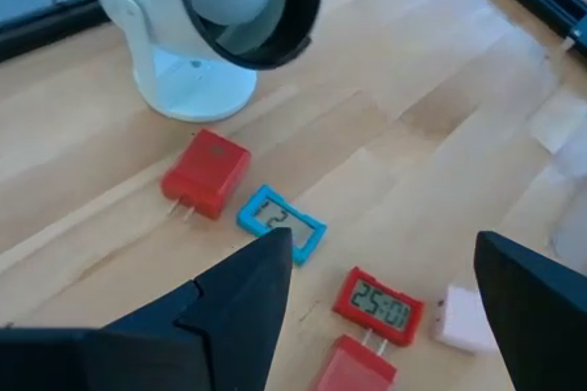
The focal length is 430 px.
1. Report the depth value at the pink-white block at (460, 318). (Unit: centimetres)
31.8 cm.
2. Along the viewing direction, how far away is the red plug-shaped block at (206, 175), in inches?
12.4 in.
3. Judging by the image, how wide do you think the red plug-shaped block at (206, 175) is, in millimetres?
46 mm.
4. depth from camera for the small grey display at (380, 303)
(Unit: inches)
12.6 in.
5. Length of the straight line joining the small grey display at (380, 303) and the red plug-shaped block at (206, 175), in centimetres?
16.2 cm.
